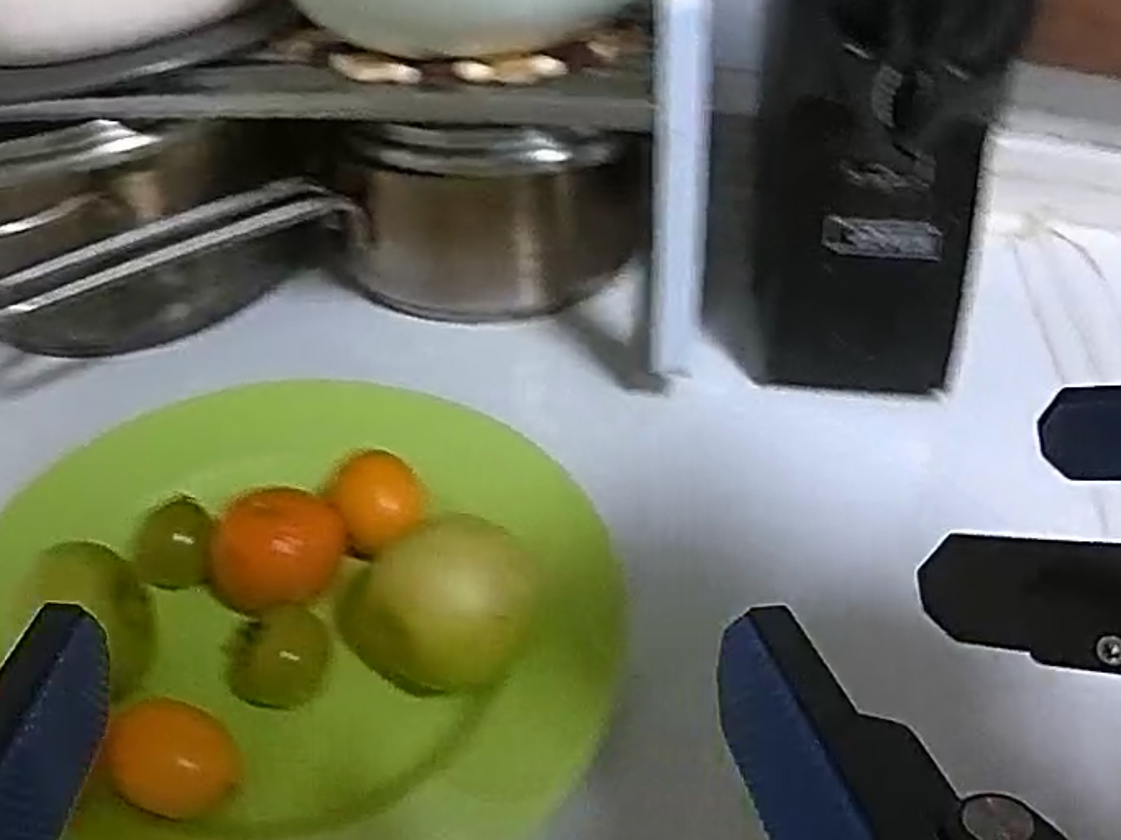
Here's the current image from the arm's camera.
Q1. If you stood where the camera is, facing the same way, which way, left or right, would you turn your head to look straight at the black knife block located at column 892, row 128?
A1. right

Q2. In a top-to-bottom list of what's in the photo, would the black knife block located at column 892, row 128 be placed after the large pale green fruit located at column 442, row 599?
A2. no

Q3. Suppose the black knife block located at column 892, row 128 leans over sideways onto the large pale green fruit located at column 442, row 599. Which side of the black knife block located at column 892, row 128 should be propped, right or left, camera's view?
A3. left

